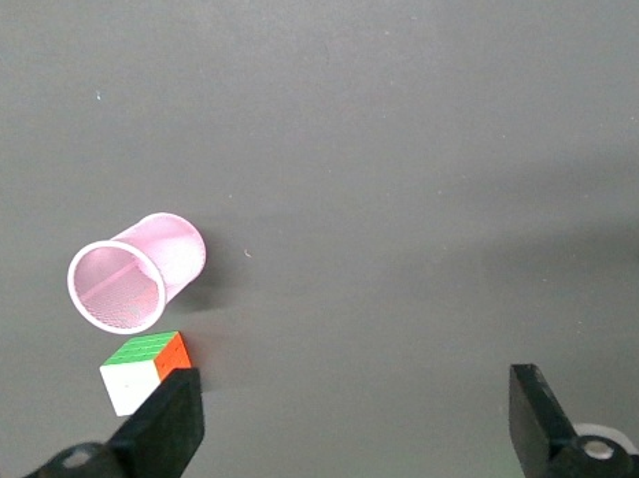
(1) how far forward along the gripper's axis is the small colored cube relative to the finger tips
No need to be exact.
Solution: 35 centimeters
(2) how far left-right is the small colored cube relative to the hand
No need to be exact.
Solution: left: 24 centimeters
